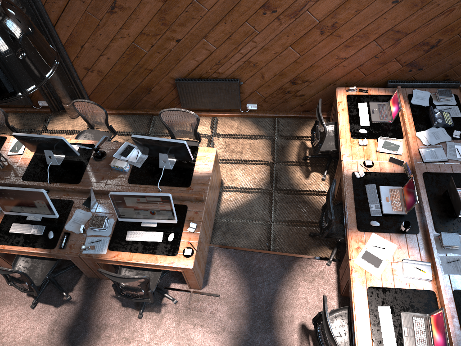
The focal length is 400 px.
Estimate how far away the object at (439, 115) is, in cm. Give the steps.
Opposite edges: (429, 116), (451, 116)
True span ≈ 29.5 cm
Span in the image = 451 − 429 = 22 px
Depth = focal length × true span ÷ span in the image = 400 × 29.5 ÷ 22 = 536.4 cm
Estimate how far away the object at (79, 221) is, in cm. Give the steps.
Opposite edges: (84, 210), (72, 231)
True span ≈ 29.9 cm
Span in the image = √((84 − 72)² + (231 − 210)²) = 24 px
Depth = focal length × true span ÷ span in the image = 400 × 29.9 ÷ 24 = 498.3 cm
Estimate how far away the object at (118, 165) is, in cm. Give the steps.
Opposite edges: (111, 162), (129, 168)
True span ≈ 26.1 cm
Span in the image = √((129 − 111)² + (168 − 162)²) = 19 px
Depth = focal length × true span ÷ span in the image = 400 × 26.1 ÷ 19 = 549.5 cm
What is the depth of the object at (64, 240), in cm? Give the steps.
Opposite edges: (67, 232), (60, 249)
True span ≈ 21.7 cm
Span in the image = √((67 − 60)² + (249 − 232)²) = 18 px
Depth = focal length × true span ÷ span in the image = 400 × 21.7 ÷ 18 = 482.2 cm
